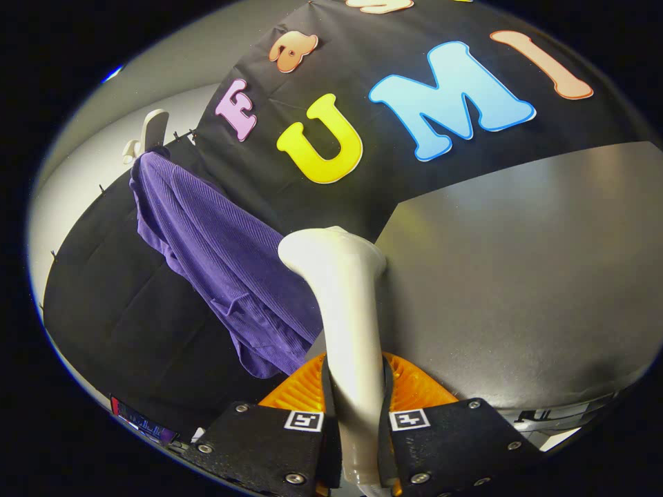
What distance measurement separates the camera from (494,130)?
0.344 m

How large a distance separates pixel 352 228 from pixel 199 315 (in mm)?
878

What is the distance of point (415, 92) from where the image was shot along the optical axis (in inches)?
15.81

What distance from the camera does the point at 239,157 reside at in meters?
0.910

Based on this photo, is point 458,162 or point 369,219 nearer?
point 458,162

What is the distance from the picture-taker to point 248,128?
2.589ft

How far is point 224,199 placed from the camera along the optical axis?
0.291m

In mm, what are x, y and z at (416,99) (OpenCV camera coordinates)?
(193, -431, 413)

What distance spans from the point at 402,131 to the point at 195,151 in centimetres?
125.8

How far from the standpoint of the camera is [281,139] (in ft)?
2.409

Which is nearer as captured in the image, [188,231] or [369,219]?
[188,231]

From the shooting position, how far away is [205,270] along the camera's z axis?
31.9 cm

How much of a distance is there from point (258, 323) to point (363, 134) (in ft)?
1.961

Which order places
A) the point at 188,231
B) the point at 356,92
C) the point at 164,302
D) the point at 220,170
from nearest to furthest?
the point at 188,231
the point at 356,92
the point at 164,302
the point at 220,170

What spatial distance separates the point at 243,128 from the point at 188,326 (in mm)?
1078

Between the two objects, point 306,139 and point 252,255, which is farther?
point 306,139

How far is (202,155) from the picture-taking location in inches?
42.21

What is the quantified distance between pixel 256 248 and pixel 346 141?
0.500 metres

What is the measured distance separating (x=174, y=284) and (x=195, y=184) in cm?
93.0

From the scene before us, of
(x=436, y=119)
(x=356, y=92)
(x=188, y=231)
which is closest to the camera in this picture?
(x=188, y=231)

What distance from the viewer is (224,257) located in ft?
0.948

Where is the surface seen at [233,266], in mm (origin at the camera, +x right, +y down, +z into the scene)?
(-136, 26, 292)

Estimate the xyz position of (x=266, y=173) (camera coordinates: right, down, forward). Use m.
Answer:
(-0.272, -0.353, 0.864)
